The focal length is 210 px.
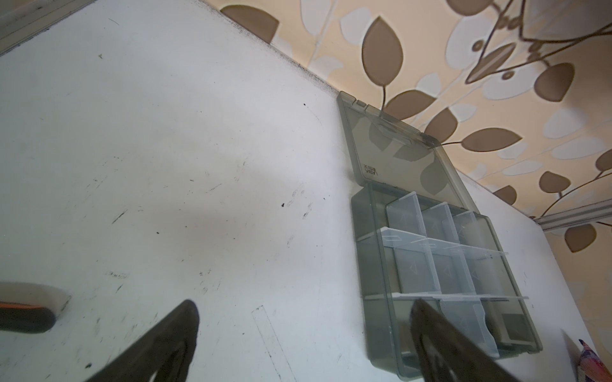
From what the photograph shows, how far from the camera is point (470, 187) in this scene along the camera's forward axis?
0.554 m

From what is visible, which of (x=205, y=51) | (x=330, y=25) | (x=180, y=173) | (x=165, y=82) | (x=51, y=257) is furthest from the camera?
(x=330, y=25)

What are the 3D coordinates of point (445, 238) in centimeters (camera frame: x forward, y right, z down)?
(32.0, 21.1, 6.7)

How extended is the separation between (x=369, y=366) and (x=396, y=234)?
5.40 inches

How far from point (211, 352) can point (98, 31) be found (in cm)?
34.1

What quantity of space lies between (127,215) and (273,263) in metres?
0.138

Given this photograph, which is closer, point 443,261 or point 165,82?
point 165,82

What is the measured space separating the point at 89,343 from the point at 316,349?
181 mm

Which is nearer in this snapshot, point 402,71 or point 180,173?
point 180,173

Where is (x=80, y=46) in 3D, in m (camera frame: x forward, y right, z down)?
(0.226, -0.239, -0.144)

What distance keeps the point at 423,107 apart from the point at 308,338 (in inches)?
18.50

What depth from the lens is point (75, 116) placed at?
198 millimetres

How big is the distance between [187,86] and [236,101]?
5.9cm

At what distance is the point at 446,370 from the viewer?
7.4 centimetres

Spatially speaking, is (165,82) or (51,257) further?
(165,82)

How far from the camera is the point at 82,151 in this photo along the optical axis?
7.48 inches

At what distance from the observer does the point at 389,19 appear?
35.5 centimetres

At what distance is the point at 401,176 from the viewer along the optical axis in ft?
1.293

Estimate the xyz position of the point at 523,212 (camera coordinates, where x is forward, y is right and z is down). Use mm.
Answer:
(680, 698, 65)

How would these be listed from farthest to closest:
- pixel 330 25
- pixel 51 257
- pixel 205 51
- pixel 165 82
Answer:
1. pixel 330 25
2. pixel 205 51
3. pixel 165 82
4. pixel 51 257

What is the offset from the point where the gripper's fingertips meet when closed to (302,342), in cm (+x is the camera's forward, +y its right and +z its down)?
(11.4, -0.3, 9.0)

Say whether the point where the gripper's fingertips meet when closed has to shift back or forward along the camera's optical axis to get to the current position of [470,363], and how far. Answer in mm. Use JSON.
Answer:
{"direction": "back", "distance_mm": 33}

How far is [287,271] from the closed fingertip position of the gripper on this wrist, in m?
0.141

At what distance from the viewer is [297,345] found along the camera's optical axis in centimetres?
20.6

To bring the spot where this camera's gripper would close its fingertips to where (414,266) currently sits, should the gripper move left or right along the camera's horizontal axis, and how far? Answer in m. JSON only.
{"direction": "right", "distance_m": 0.142}

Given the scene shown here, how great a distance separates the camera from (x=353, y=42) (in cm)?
38.7

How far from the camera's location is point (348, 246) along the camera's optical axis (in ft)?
0.921
